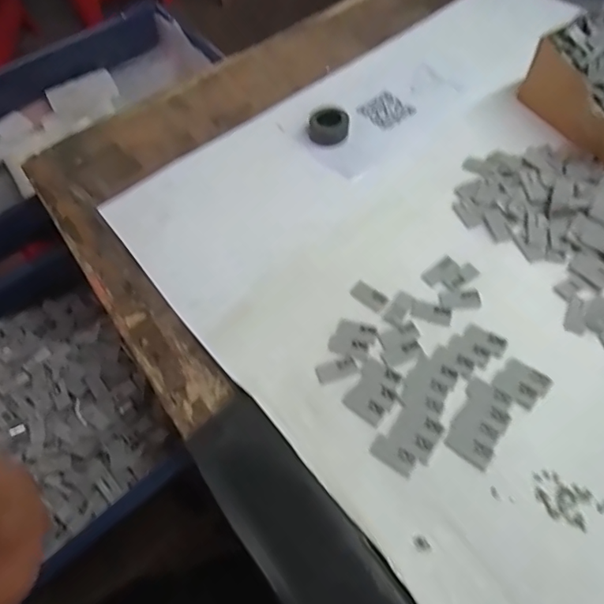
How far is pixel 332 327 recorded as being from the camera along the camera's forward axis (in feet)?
1.278

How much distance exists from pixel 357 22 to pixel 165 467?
546mm

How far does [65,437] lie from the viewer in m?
0.462

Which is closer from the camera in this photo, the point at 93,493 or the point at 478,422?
the point at 478,422

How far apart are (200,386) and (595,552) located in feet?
0.836

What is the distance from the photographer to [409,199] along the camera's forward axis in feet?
1.496

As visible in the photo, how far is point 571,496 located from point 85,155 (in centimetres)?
48.3

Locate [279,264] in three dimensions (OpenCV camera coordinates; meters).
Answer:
(-0.020, -0.032, 0.421)

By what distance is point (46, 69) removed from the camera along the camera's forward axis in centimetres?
74.5

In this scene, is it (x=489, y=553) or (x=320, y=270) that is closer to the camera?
(x=489, y=553)

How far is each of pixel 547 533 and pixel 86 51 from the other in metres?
0.849

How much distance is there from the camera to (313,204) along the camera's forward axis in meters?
0.455

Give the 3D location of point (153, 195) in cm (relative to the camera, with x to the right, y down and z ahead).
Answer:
(-13.9, -10.0, 45.7)

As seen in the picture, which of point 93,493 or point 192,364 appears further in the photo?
point 93,493

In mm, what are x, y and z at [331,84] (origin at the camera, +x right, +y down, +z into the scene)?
(30, -233, 530)

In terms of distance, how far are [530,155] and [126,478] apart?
46.3cm

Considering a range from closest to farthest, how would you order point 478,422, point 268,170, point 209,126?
point 478,422
point 268,170
point 209,126

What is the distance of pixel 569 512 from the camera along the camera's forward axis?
0.330 meters

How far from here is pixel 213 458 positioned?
333mm

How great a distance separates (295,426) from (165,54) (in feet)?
2.397

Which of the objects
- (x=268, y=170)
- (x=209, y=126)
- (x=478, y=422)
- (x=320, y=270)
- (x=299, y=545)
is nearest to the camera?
(x=299, y=545)

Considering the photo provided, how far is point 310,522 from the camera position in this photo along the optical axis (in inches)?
12.40

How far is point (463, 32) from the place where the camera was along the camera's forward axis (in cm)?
55.2
